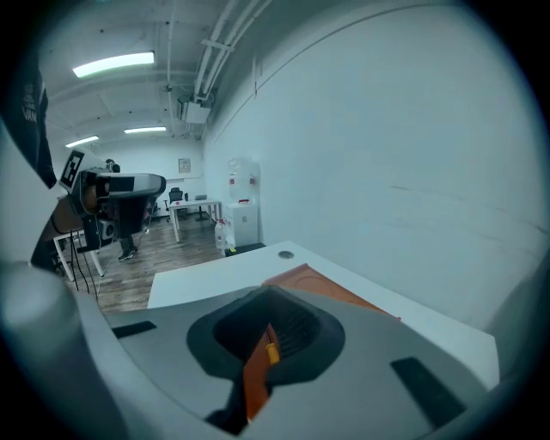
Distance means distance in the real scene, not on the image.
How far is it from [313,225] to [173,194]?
4705 millimetres

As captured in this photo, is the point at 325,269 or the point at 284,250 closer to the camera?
the point at 325,269

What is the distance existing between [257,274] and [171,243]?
282.1cm

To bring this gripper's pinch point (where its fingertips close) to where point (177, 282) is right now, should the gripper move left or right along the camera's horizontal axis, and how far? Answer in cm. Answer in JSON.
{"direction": "left", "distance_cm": 29.6}

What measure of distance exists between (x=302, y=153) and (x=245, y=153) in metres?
0.934

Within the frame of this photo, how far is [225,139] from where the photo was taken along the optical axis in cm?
201.3

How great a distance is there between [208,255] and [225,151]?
184.9 centimetres

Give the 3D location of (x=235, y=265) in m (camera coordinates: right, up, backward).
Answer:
(-0.140, -0.167, -0.457)

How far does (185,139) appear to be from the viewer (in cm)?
373.3

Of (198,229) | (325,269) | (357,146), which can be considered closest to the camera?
(325,269)

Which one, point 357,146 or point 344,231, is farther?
point 344,231

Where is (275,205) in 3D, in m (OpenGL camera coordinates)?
(0.024, 0.136, -1.136)

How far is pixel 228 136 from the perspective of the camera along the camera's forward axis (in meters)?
1.907

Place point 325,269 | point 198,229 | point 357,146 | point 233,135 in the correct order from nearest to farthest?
point 325,269, point 357,146, point 233,135, point 198,229

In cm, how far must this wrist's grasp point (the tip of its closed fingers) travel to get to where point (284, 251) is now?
48.1

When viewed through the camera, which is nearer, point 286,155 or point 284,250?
point 284,250

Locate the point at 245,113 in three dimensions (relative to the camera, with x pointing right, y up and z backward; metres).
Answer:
(-0.347, 1.378, -1.348)

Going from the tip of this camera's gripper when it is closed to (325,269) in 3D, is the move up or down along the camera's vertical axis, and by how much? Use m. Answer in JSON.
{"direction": "down", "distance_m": 0.125}

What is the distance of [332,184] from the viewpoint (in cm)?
67.9

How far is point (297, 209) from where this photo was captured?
0.928m

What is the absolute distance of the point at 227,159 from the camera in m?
2.026

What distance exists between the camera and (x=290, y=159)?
0.902 metres

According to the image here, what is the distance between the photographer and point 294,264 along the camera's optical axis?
1.575 ft

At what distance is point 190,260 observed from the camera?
1.834 metres

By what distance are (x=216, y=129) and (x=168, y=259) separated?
2837 mm

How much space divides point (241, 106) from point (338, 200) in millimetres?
1801

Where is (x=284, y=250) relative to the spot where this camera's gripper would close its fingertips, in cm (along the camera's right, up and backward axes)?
(5.9, -8.1, -47.4)
